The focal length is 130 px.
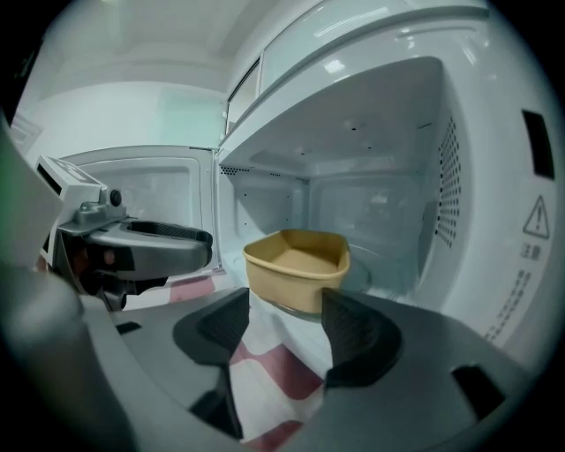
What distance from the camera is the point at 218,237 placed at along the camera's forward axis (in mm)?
245

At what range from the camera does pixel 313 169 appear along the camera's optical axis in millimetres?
300

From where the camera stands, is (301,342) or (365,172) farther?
(365,172)

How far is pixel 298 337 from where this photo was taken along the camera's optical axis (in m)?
0.099

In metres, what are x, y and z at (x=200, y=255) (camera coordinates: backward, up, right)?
(-0.092, -0.024, -0.064)

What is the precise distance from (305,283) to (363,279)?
12.3 centimetres

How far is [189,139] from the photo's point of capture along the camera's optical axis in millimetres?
1202

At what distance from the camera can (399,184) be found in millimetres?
214

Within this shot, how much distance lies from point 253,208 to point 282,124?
8.62 inches

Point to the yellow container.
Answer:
[297,263]

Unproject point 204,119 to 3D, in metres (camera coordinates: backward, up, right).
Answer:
(-1.247, 1.286, -0.974)

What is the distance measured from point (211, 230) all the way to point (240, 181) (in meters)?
0.111

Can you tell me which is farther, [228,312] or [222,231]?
[222,231]

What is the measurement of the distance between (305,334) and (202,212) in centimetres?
23.7

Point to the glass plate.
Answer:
(309, 314)

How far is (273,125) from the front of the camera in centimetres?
9.8

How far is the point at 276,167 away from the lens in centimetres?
26.5

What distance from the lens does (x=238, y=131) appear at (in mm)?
139
